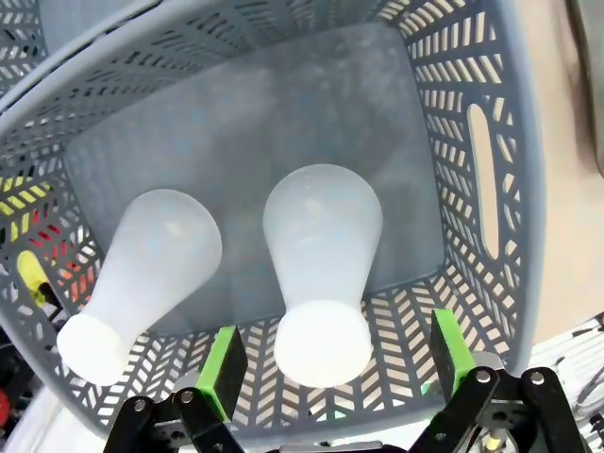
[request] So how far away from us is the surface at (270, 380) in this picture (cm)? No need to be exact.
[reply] Relative to the camera, the surface at (270, 380) sits at a depth of 23 centimetres.
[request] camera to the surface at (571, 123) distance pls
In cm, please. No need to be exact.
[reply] Looking through the camera, the surface at (571, 123) is about 21 centimetres away.
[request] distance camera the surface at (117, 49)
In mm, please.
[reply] The distance between the lens and the surface at (117, 49) is 99 millimetres.
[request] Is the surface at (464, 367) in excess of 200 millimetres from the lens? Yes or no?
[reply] no
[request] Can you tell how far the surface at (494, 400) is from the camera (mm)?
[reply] The distance between the lens and the surface at (494, 400) is 79 millimetres.
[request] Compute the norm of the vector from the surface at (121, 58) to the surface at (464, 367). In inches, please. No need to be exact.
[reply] The vector from the surface at (121, 58) to the surface at (464, 367) has a length of 7 inches.
